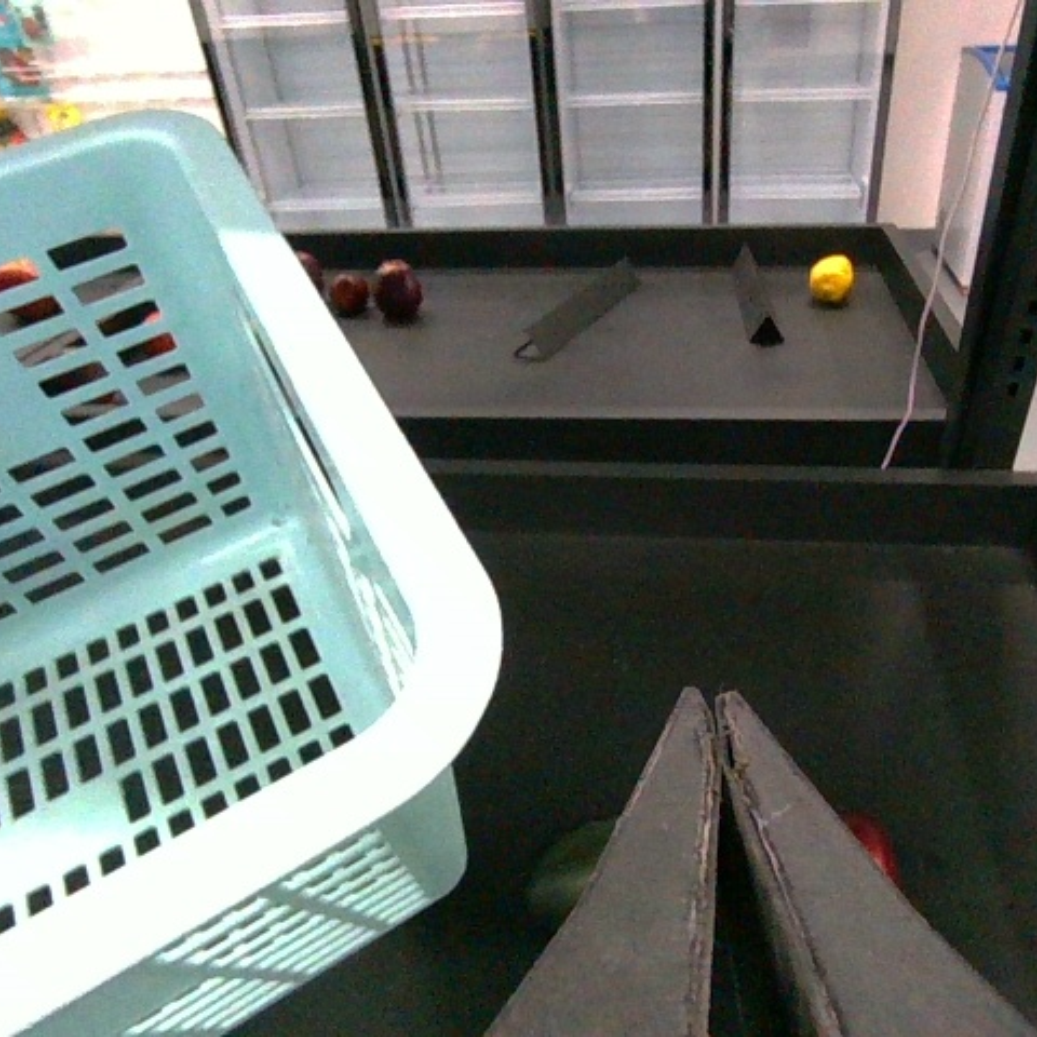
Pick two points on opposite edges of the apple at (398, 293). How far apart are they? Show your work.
Actual span ~ 9.4 cm
Opposite edges: (398, 260), (398, 322)
Apparent span = 322 - 260 = 62 px
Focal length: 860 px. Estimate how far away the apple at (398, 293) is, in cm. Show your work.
Distance from the camera = focal length * actual span / apparent span = 860 * 9.4 / 62 = 130.4 cm
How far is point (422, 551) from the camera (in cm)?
18.5
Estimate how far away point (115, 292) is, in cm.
33.0
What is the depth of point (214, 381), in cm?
36.5
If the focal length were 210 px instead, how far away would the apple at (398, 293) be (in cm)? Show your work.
Distance from the camera = focal length * actual span / apparent span = 210 * 9.4 / 62 = 31.8 cm
